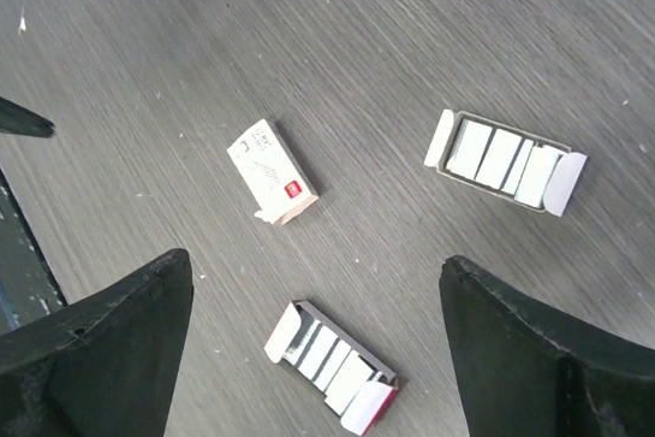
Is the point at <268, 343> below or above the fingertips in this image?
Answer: below
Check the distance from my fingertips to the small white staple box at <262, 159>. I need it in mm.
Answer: 157 millimetres
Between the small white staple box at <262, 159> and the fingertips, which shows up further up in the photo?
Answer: the small white staple box at <262, 159>
